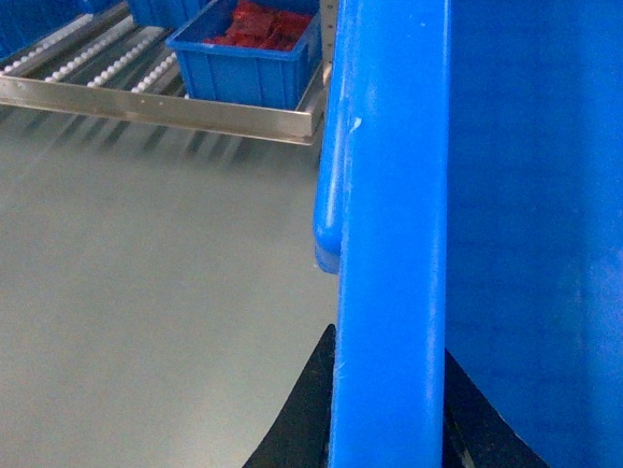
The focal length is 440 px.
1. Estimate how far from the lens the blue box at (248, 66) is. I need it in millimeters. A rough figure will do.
It's about 1183 millimetres away.
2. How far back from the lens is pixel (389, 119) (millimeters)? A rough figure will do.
Around 68 millimetres.
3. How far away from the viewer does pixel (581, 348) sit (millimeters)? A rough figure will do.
Maybe 195 millimetres.
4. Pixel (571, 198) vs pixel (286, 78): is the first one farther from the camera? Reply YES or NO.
NO
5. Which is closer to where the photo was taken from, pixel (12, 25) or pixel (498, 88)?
Pixel (498, 88) is closest.
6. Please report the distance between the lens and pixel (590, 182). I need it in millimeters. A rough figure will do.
Around 215 millimetres.
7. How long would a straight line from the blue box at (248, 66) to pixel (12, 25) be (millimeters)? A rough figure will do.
My estimate is 962 millimetres.
